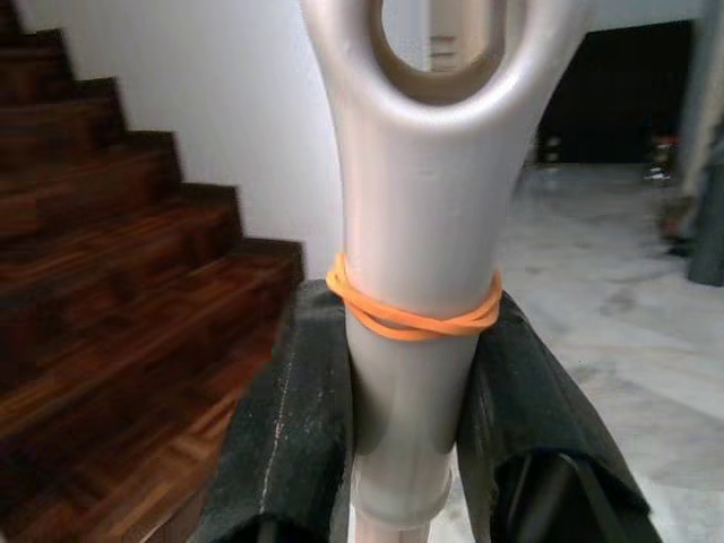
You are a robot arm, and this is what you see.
> For this image, is the camera closer to point (437, 492) or not, when compared with point (458, 294)?
[A] Yes
[B] No
B
> For this image, is the camera closer to point (162, 463) or not, when compared with point (429, 332)?
[A] Yes
[B] No
B
> For this image, is the camera closer to point (470, 396) or not, when compared with point (181, 511)?
[A] Yes
[B] No
A
> Say the depth of point (115, 514).
[A] 82.1 cm
[B] 49.4 cm
[C] 29.7 cm
[D] 17.9 cm
A
